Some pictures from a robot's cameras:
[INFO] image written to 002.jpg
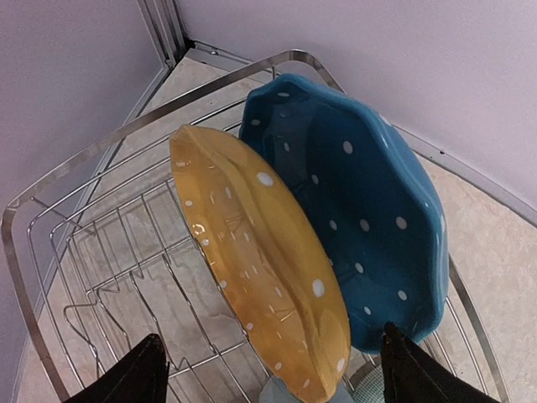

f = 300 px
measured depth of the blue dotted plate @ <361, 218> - 16 centimeters.
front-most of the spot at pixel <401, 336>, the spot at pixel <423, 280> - The spot at pixel <401, 336>.
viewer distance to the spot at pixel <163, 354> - 9 centimeters.
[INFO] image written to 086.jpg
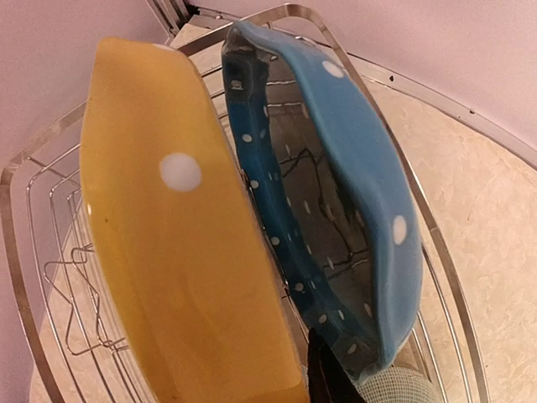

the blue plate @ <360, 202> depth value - 7 centimeters.
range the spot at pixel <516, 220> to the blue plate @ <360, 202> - 30 centimeters.
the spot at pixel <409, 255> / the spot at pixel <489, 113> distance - 31 centimeters.
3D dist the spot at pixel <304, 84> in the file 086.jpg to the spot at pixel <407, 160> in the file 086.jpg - 22 centimeters.
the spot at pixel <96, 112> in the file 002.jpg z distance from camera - 31 centimeters.
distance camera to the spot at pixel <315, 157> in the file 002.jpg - 17 centimeters.
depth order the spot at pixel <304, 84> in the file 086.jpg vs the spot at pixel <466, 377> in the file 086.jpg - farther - The spot at pixel <466, 377> in the file 086.jpg.
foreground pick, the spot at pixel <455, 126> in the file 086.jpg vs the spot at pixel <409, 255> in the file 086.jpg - The spot at pixel <409, 255> in the file 086.jpg.
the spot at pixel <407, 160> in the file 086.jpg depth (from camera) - 26 centimeters.
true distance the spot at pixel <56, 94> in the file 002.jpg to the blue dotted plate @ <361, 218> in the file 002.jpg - 30 centimeters.
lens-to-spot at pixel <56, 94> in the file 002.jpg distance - 23 centimeters.
